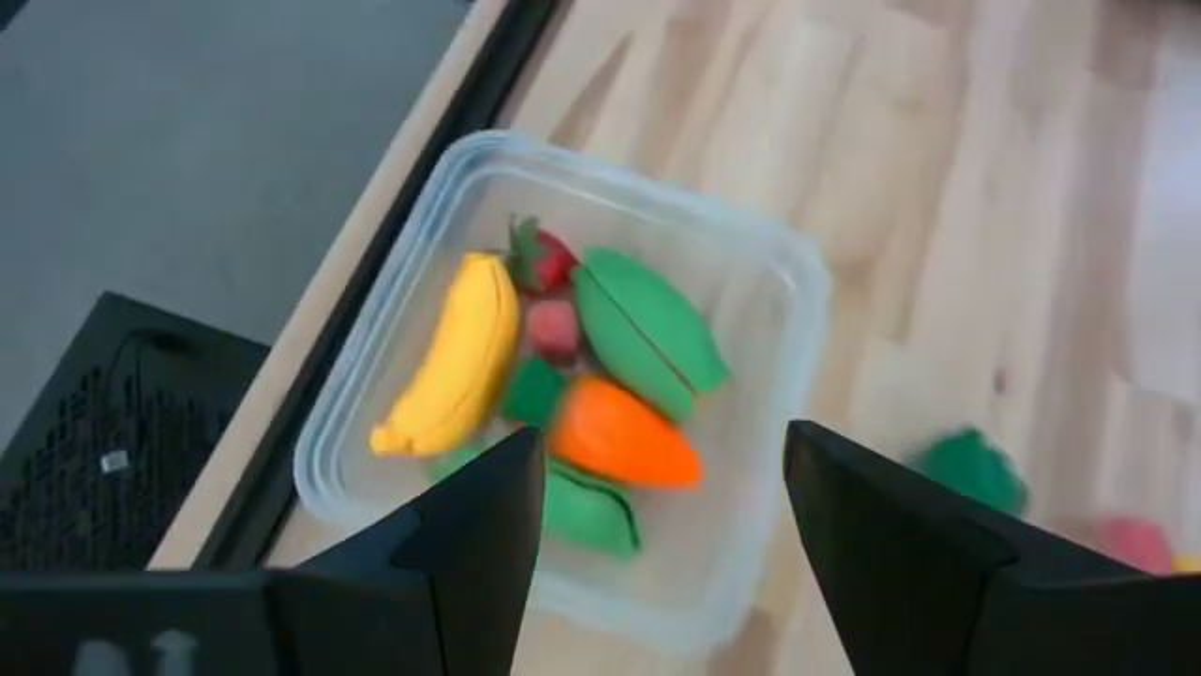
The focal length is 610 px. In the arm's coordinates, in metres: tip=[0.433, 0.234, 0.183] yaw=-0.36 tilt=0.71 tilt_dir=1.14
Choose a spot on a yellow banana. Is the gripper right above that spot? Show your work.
Yellow banana: pixel (455, 353)
Where the gripper would land: (609, 520)
Offset right in the image ≈ -0.068 m
Offset up in the image ≈ 0.066 m
Image right, in the arm's axes = (cos(yaw), sin(yaw)) = (cos(-0.36), sin(-0.36)) = (0.936, -0.352)
Image up, in the arm's axes = (-sin(yaw), cos(yaw)) = (0.352, 0.936)
Move = offset right × image right + offset up × image up = -0.068 × (0.936, -0.352) + 0.066 × (0.352, 0.936) = (-0.040, 0.086) m
Target = tip + move = (0.433, 0.234) + (-0.040, 0.086) = (0.393, 0.320) m
Distance to move = √((-0.040)² + 0.086²) = 0.095 m
Lined up (within 0.02 m)? 0.095 ≥ 0.02, so no
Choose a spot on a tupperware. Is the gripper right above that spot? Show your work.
Tupperware: pixel (562, 376)
Where the gripper would land: (609, 520)
Offset right in the image ≈ -0.021 m
Offset up in the image ≈ 0.059 m
Image right, in the arm's axes = (cos(yaw), sin(yaw)) = (cos(-0.36), sin(-0.36)) = (0.936, -0.352)
Image up, in the arm's axes = (-sin(yaw), cos(yaw)) = (0.352, 0.936)
Move = offset right × image right + offset up × image up = -0.021 × (0.936, -0.352) + 0.059 × (0.352, 0.936) = (0.001, 0.063) m
Target = tip + move = (0.433, 0.234) + (0.001, 0.063) = (0.434, 0.297) m
Distance to move = √(0.001² + 0.063²) = 0.063 m
Lined up (within 0.02 m)? 0.063 ≥ 0.02, so no
